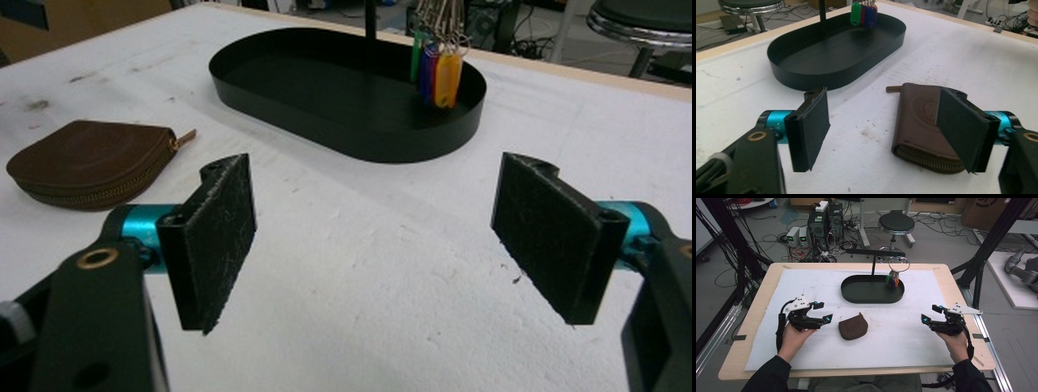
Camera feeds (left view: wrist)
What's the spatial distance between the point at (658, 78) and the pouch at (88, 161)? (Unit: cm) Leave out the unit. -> 210.1
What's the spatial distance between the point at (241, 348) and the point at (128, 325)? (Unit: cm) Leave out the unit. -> 14.1
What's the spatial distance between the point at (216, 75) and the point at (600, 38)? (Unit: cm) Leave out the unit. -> 231.3
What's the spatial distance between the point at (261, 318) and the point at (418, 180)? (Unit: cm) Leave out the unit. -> 14.4
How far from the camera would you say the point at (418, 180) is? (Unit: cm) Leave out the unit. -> 26.1
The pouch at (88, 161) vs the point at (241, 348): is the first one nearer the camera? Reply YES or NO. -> NO
